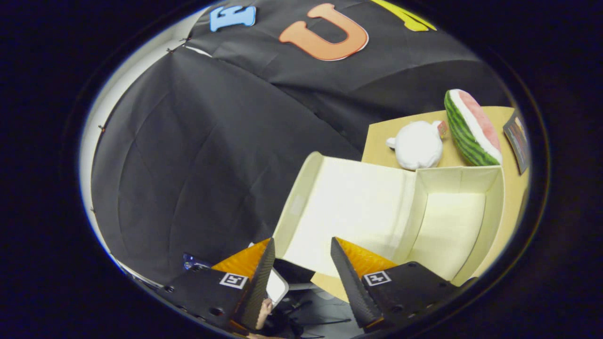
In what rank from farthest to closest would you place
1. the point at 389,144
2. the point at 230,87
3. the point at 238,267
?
the point at 230,87, the point at 389,144, the point at 238,267

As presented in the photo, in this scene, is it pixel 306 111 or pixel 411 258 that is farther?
pixel 306 111

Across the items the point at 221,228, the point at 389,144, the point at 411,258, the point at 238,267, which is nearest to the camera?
the point at 238,267

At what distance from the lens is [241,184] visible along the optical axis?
0.762 metres

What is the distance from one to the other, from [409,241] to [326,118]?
80.6cm

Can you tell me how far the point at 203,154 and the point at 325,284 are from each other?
0.859 meters

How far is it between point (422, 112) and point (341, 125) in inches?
19.06

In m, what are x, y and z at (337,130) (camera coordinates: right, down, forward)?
(0.197, -0.299, 0.901)

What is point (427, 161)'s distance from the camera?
0.278m

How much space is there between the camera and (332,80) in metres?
0.555

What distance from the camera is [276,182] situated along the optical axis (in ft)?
2.736

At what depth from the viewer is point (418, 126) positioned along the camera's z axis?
0.327m

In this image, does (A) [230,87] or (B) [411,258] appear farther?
(A) [230,87]

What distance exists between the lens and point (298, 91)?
0.688m

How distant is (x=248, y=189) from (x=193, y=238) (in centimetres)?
53.3

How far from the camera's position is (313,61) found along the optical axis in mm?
483

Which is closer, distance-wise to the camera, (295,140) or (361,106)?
(361,106)

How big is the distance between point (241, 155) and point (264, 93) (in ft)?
1.282

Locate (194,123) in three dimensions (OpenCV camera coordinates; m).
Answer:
(-0.559, -0.284, 0.566)

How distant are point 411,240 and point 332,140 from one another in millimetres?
763

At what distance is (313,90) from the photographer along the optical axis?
0.650 metres

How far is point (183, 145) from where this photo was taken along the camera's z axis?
1.843ft

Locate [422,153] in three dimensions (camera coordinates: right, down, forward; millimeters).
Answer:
(294, -56, 297)
